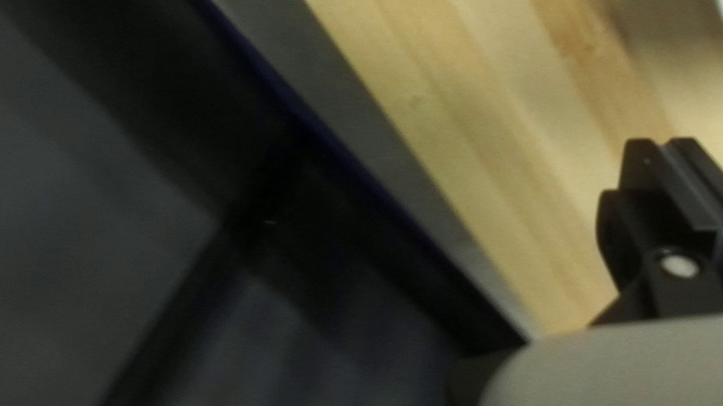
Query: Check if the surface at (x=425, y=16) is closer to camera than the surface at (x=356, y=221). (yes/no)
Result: Yes.
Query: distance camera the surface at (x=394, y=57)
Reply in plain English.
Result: Maybe 22.0 centimetres.
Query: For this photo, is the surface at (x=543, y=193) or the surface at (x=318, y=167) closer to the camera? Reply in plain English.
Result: Closer: the surface at (x=543, y=193)
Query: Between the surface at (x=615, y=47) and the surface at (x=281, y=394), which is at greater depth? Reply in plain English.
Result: The surface at (x=281, y=394) is deeper.
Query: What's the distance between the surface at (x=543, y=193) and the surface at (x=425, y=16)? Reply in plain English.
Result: roughly 8.1 centimetres
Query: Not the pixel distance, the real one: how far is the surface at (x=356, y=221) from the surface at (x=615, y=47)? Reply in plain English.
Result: Somewhere around 37.4 centimetres.
